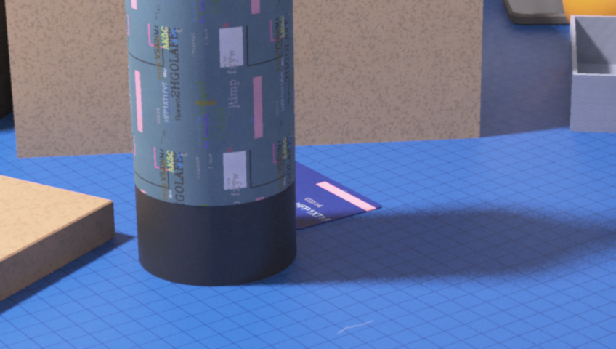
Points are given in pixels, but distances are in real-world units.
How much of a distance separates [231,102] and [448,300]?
132mm

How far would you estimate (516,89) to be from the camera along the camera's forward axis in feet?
3.460

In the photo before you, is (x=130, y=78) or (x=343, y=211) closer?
(x=130, y=78)

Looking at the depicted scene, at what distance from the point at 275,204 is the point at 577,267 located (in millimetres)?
145

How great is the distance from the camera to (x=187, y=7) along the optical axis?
2.430 feet

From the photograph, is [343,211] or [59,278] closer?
[59,278]

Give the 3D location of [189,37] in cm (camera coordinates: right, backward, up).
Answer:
(-5.1, -74.5, 6.0)

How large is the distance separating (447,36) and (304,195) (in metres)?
0.132

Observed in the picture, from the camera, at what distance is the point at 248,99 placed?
0.759m

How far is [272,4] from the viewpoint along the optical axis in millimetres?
753

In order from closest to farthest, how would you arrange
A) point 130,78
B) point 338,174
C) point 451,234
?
point 130,78 → point 451,234 → point 338,174

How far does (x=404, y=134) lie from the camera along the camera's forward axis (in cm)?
96.7

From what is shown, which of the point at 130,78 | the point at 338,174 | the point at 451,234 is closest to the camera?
the point at 130,78

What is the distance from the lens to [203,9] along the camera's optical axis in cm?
74.0

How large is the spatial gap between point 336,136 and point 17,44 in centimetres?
18.4

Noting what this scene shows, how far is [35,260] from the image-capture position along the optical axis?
2.595 feet

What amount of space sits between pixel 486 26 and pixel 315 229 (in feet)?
1.243

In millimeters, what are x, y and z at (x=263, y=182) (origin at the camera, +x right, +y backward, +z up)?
(-20, -778, -4)

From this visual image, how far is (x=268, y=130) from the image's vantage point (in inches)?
30.37

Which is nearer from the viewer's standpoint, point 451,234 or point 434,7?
point 451,234

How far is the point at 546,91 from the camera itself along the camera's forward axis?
1048mm

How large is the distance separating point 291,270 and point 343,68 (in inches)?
7.16

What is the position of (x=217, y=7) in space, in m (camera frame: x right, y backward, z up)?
(-0.039, -0.740, 0.072)
